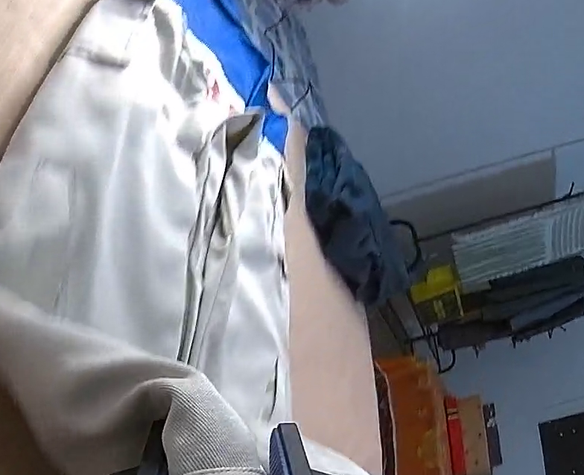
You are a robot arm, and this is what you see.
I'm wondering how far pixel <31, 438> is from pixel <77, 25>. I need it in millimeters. Around 287 mm
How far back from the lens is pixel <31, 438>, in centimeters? Around 16 cm
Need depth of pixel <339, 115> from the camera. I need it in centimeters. Around 216 cm
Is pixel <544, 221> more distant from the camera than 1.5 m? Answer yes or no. Yes
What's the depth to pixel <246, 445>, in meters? Around 0.10 m
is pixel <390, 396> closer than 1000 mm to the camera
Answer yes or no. No
